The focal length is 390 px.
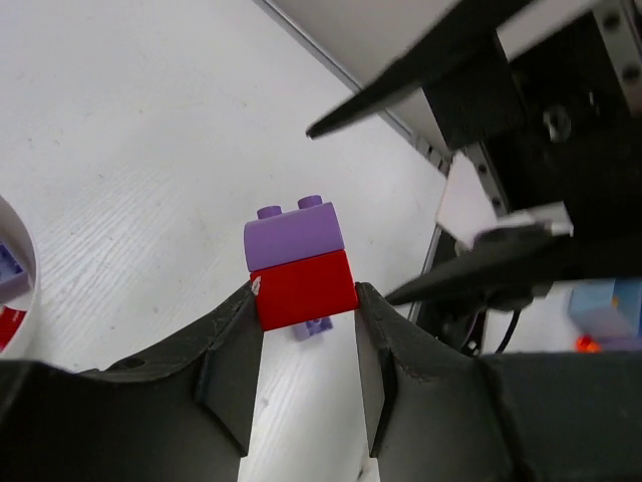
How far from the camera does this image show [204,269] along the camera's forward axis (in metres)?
0.365

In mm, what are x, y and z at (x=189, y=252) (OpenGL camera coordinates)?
(-125, -5, -363)

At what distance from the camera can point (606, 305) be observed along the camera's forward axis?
64.0 cm

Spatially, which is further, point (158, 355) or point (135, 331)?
point (135, 331)

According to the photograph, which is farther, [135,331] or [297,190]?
[297,190]

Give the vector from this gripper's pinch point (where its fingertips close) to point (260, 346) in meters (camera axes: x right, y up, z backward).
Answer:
(-0.016, -0.018, 0.015)

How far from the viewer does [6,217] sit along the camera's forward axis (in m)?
0.228

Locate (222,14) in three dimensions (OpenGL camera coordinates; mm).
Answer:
(-135, 307, -516)

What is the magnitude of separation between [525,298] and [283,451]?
0.286m

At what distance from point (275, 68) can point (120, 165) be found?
0.873 feet

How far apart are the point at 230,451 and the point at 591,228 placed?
16.3cm

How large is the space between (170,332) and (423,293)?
0.233 metres

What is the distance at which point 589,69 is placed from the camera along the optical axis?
0.155 meters

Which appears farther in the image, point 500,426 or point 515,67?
point 515,67

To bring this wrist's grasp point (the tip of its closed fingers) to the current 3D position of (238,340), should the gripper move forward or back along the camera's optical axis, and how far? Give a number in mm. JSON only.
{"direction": "back", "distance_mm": 48}

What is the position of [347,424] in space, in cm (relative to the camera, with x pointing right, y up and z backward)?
(2.3, -17.3, -38.1)

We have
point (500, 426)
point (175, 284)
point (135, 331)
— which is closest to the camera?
point (500, 426)

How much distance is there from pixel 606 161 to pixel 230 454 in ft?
0.567

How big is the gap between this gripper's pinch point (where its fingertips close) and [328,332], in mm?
271

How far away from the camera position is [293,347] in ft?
1.252

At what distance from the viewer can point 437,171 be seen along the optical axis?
2.123 ft

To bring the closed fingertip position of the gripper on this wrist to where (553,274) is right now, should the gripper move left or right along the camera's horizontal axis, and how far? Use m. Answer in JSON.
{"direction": "right", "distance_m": 0.102}

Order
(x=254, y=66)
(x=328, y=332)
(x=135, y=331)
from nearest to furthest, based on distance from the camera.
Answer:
(x=135, y=331) → (x=328, y=332) → (x=254, y=66)

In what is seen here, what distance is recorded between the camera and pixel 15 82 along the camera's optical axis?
33.8 cm

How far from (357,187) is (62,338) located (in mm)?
366

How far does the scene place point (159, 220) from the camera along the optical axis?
36.0 cm

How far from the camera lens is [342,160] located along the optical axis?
52.9 centimetres
